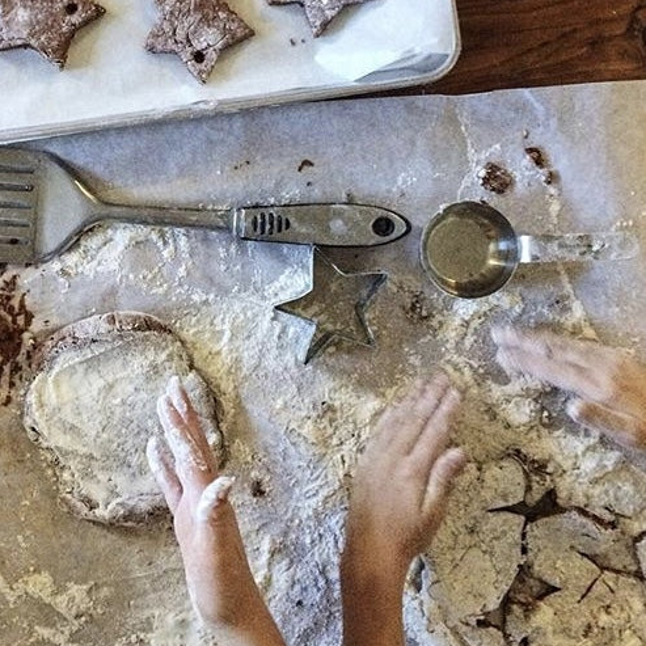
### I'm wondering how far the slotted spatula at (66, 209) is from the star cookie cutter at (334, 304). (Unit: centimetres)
17.4

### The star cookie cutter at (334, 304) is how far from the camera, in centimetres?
91.1

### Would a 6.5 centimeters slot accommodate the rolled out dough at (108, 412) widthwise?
No.

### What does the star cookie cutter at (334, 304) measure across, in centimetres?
6.0

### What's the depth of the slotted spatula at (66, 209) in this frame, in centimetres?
93.0

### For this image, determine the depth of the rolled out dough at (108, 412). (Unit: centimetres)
92.3

